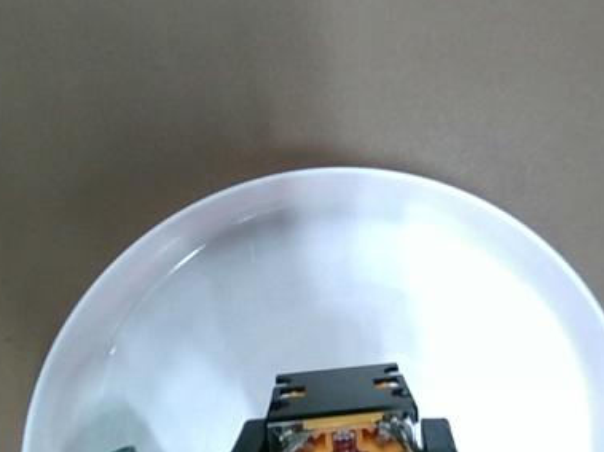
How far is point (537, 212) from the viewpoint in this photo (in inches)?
7.66

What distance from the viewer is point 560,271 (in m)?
0.179

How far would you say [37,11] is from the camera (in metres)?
0.196

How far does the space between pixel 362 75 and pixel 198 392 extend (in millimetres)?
111

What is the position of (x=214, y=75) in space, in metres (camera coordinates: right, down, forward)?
(-0.026, -0.046, 0.195)

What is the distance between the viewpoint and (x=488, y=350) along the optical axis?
0.624 ft

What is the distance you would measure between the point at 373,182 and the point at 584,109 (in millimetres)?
75

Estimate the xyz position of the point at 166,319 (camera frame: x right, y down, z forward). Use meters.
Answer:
(-0.040, 0.028, 0.193)

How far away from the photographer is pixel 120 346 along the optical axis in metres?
0.193

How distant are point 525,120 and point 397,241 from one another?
5.8 centimetres

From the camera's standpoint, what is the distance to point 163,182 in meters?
0.197

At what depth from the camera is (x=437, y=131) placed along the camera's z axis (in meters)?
0.194

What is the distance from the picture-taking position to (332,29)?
0.632 ft

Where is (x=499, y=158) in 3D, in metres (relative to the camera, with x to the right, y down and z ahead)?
(0.064, -0.022, 0.193)

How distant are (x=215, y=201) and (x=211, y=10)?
0.197 ft

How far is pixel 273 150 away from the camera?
0.196 meters

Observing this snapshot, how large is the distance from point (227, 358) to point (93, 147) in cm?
7.6

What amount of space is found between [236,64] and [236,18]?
0.046 feet
